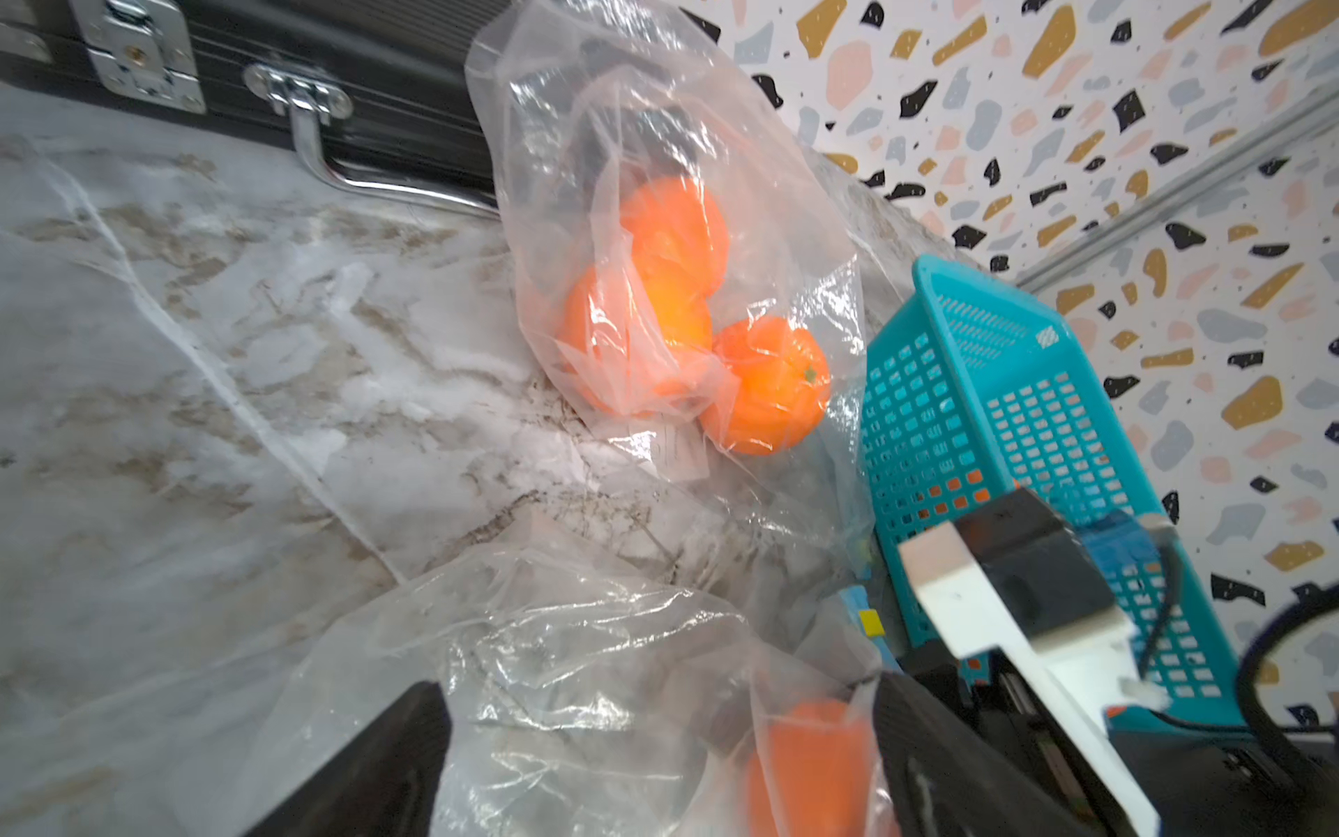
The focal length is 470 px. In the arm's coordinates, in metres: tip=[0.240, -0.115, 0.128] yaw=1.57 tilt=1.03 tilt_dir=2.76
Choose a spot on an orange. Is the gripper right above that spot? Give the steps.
Orange: pixel (774, 356)
Spot straight below the gripper: (504, 693)
Error right in the image ≈ 0.091 m
Error up in the image ≈ 0.136 m
Image right, in the arm's axes = (cos(yaw), sin(yaw)) = (cos(1.57), sin(1.57)) = (0.001, 1.000)
Image up, in the arm's axes = (-sin(yaw), cos(yaw)) = (-1.000, 0.001)
Move = error right × image right + error up × image up = 0.091 × (0.001, 1.000) + 0.136 × (-1.000, 0.001) = (-0.136, 0.091) m
Target = tip + move = (0.240, -0.115) + (-0.136, 0.091) = (0.104, -0.024) m
Length of the move = √((-0.136)² + 0.091²) = 0.164 m
Lined up (within 0.02 m)? 0.164 ≥ 0.02, so no
